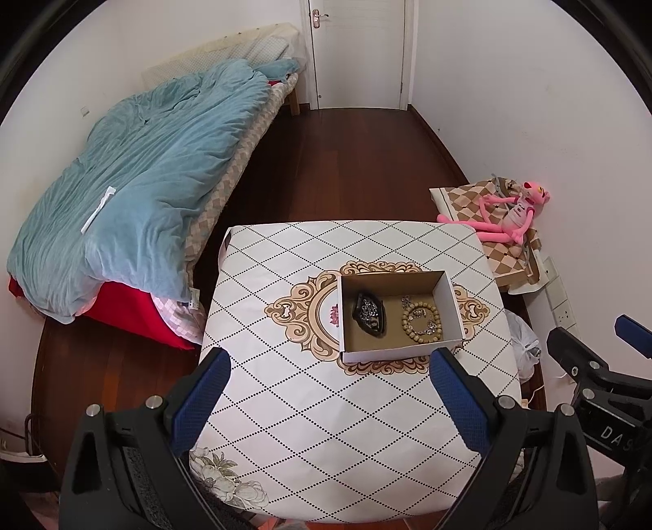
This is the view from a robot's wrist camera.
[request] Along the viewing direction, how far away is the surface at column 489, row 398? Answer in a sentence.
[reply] It's 69 mm away.
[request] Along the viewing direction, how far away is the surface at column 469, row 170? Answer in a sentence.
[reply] It's 1153 mm away.
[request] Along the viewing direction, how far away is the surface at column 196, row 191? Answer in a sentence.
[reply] It's 534 mm away.
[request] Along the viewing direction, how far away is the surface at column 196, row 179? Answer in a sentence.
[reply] It's 536 mm away.
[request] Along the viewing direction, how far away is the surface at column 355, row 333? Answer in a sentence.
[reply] It's 402 mm away.
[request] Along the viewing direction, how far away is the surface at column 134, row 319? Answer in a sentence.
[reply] It's 555 mm away.
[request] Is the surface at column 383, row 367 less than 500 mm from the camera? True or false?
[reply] True.
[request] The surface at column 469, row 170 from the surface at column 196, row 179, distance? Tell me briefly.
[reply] Roughly 1335 mm in a straight line.
